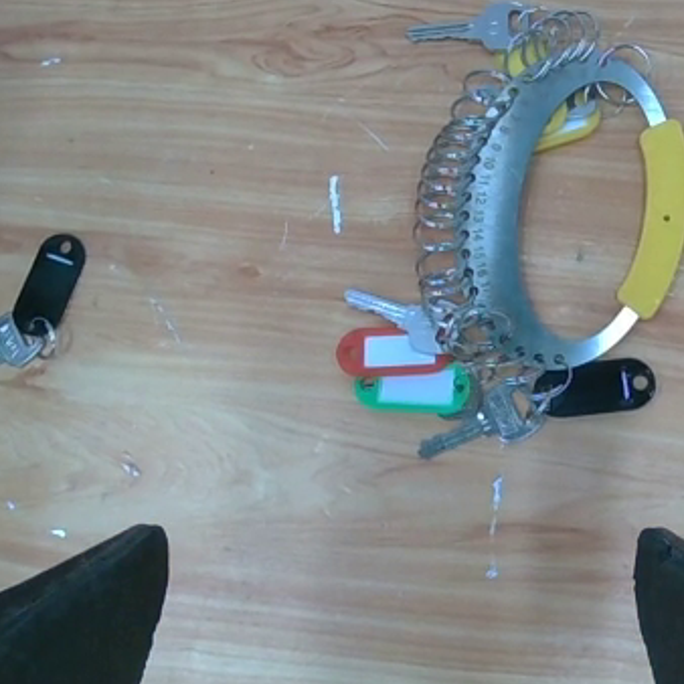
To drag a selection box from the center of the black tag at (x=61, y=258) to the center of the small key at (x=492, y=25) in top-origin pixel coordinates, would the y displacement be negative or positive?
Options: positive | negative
negative
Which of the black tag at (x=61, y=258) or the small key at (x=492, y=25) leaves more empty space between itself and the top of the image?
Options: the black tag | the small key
the black tag
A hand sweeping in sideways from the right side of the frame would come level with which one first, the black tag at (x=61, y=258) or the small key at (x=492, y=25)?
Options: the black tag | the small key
the small key
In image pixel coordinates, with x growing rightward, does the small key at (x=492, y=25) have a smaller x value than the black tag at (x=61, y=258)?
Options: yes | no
no
